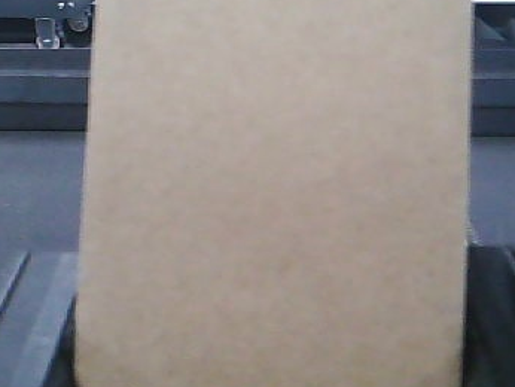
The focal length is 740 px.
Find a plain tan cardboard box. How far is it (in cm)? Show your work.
Position in the image: (276, 221)
Opposite edges: (92, 112), (466, 127)
Span in pixels = sqrt((466 - 92)^2 + (127 - 112)^2) = 374 px
Physical span: about 4.8 cm
Depth = focal length * physical span / span in pixels = 740 * 4.8 / 374 = 9.5 cm
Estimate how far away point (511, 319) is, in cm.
9.1
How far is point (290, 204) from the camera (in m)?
0.09
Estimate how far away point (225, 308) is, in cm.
9.4
